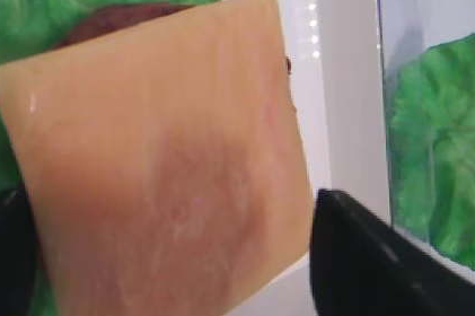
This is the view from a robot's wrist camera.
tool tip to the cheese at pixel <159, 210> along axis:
1.4 cm
